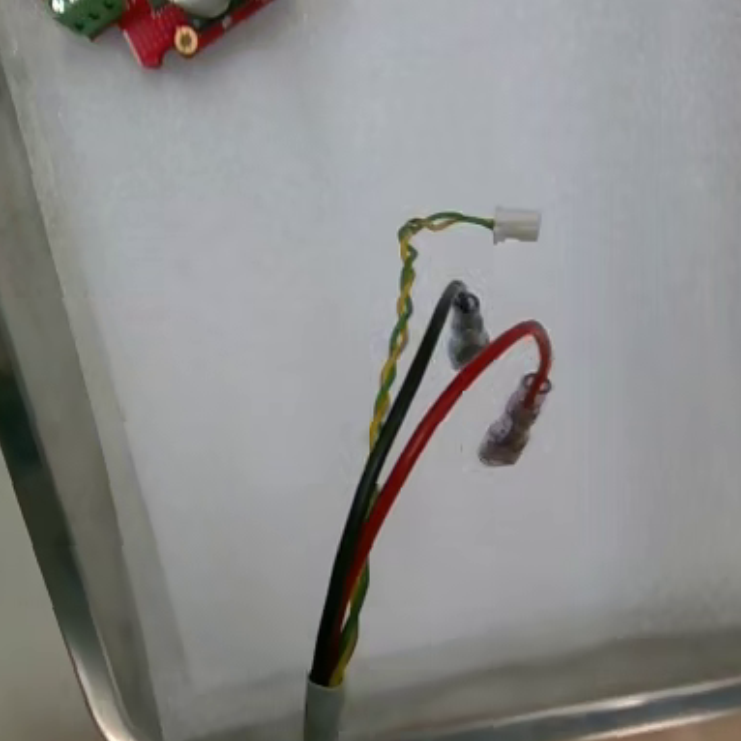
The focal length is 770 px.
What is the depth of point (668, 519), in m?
0.227
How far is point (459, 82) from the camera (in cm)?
20.7
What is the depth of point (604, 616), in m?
0.233
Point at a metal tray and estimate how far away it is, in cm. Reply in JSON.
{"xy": [647, 24], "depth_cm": 20.2}
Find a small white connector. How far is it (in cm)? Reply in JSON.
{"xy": [507, 225], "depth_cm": 21.4}
